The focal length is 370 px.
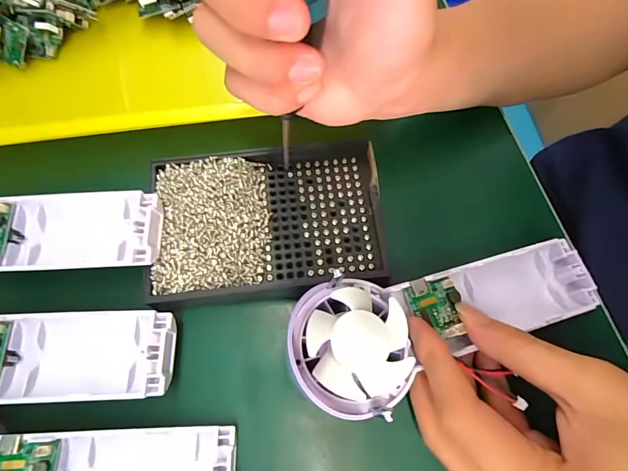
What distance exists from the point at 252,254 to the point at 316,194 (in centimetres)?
5.5

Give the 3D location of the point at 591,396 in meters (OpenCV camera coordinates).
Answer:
(0.108, 0.063, 0.143)

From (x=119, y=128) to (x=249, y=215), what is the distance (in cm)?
10.4

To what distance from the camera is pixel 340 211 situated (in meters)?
0.225

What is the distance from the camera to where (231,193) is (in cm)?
22.0

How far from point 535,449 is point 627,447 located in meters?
0.030

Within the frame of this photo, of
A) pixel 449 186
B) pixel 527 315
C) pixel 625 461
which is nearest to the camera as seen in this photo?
pixel 625 461

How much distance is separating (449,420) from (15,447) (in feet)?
0.639

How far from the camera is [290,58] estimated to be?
0.467 feet

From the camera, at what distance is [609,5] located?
0.753 feet

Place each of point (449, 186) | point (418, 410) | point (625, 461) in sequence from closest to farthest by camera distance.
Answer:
point (625, 461) → point (418, 410) → point (449, 186)

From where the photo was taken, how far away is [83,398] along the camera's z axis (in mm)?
177

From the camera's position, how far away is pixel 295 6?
126 mm

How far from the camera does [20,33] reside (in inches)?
10.38

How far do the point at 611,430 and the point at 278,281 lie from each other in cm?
15.7

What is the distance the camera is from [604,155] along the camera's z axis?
1.042 ft

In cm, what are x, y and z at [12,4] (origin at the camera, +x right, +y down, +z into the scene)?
(-21.3, -16.4, 26.0)

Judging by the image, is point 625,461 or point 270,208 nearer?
point 625,461

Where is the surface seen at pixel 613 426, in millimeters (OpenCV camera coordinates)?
(110, 70, 135)

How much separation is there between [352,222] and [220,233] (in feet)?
0.255

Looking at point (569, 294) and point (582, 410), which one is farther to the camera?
point (569, 294)

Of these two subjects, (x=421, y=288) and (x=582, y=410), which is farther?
(x=421, y=288)

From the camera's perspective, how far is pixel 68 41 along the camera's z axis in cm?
28.0
